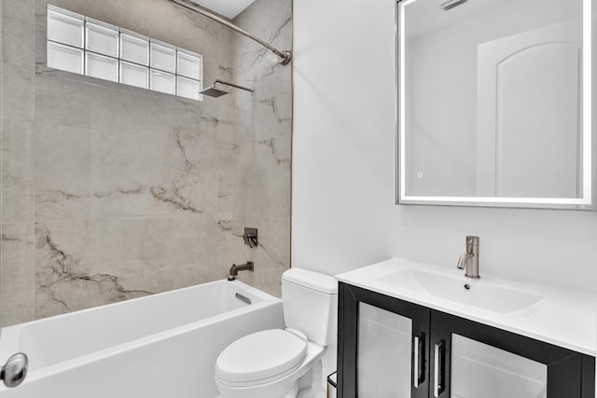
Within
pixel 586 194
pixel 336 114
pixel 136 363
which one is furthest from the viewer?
pixel 336 114

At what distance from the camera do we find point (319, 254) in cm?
187

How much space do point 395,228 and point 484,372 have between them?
715 mm

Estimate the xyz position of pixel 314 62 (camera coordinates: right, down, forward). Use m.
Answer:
(0.10, -0.82, 1.88)

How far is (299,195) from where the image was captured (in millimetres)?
1994

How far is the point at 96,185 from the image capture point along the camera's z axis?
6.40 ft

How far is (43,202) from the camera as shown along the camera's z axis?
69.7 inches

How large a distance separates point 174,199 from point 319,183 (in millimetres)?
1114

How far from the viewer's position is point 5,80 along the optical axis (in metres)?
1.65

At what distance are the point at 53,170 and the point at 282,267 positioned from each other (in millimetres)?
1485

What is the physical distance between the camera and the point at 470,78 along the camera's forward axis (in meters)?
1.25

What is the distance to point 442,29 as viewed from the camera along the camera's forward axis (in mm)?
1316

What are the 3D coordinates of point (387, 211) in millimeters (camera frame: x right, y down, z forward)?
(434, 59, 1521)

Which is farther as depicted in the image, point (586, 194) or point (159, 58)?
point (159, 58)

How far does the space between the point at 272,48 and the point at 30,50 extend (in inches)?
53.1

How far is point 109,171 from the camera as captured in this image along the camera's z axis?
2.00 m

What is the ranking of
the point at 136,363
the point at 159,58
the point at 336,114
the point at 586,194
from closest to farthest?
the point at 586,194 → the point at 136,363 → the point at 336,114 → the point at 159,58

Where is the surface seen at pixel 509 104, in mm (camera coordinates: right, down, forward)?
(772, -344, 1141)

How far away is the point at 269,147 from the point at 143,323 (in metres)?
1.46

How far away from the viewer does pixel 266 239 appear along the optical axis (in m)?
2.25

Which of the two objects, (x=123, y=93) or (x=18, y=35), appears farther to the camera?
(x=123, y=93)

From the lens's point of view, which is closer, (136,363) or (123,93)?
(136,363)

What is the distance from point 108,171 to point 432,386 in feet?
6.77
